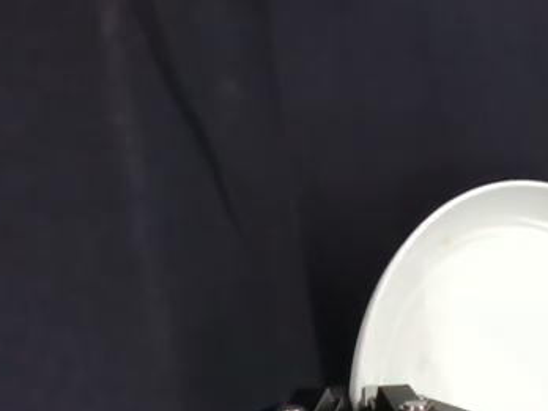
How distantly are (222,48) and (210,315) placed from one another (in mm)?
124

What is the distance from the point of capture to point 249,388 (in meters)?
0.320

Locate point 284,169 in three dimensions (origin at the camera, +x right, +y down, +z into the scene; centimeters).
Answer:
(0.5, -1.7, 33.5)

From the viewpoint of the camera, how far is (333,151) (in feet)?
1.109

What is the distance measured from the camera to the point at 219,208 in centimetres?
33.0

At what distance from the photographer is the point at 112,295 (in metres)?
0.320

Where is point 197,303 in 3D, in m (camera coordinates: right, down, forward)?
(-0.034, 0.044, 0.323)

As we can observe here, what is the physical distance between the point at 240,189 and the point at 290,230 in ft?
0.098

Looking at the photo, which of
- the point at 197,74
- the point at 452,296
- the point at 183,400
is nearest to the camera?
the point at 452,296

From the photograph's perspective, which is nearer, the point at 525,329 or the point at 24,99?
the point at 525,329

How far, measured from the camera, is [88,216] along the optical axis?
1.064ft

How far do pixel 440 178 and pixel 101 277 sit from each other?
6.41 inches

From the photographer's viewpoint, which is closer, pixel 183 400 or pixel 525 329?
pixel 525 329

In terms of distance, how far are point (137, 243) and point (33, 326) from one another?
0.054m

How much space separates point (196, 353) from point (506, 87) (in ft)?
0.653

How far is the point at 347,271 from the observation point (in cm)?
33.1

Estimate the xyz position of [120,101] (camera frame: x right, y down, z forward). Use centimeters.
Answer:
(-6.8, -4.7, 33.3)

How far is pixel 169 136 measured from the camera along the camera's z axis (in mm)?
332

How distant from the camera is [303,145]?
13.28 inches

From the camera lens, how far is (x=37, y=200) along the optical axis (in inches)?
12.73

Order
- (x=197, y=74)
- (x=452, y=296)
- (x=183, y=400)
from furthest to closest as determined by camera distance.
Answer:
(x=197, y=74) → (x=183, y=400) → (x=452, y=296)

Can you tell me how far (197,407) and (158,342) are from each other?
0.109ft

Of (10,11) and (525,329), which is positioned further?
(10,11)
